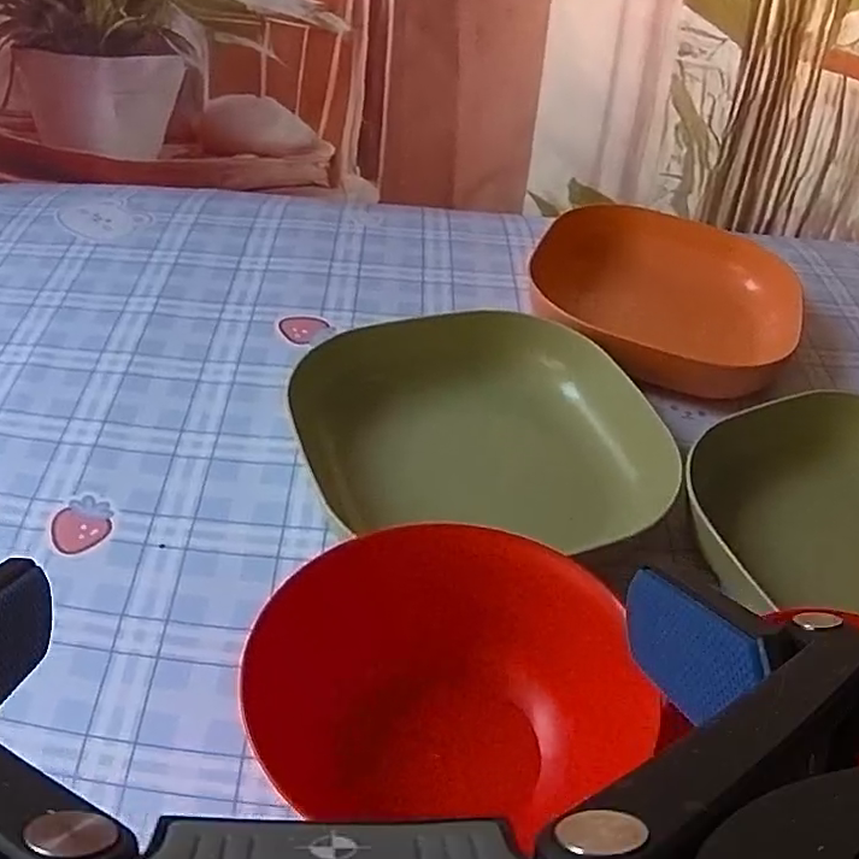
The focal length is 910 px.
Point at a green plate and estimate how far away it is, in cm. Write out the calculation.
Position in the image: (475, 418)
Opposite edges: (291, 411), (675, 444)
Span in pixels = sqrt((675 - 291)**2 + (444 - 411)**2) = 385 px
True span ~ 15.5 cm
Depth = focal length * true span / span in pixels = 910 * 15.5 / 385 = 36.6 cm
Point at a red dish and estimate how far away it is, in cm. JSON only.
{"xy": [428, 669], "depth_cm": 27.8}
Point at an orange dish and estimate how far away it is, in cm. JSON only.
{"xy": [689, 305], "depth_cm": 48.0}
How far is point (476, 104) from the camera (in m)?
0.634
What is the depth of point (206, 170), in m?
0.679
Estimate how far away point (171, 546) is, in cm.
33.3
